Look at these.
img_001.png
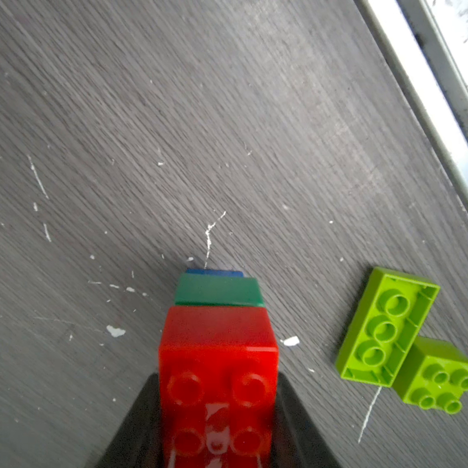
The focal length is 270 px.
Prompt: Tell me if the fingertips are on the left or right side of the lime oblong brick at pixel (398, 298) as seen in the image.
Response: left

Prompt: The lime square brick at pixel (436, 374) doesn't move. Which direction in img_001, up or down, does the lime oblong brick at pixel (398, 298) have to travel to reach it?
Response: down

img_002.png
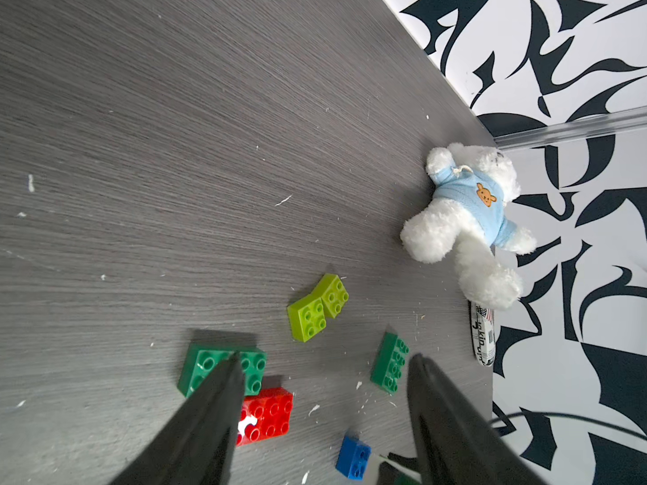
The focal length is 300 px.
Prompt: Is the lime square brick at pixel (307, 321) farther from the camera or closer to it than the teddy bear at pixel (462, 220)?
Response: closer

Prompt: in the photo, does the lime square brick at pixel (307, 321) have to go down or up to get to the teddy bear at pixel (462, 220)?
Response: up

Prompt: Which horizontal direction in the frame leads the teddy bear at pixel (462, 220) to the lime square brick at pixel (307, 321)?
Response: left

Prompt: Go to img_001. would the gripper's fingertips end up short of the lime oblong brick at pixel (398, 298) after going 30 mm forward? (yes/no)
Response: yes

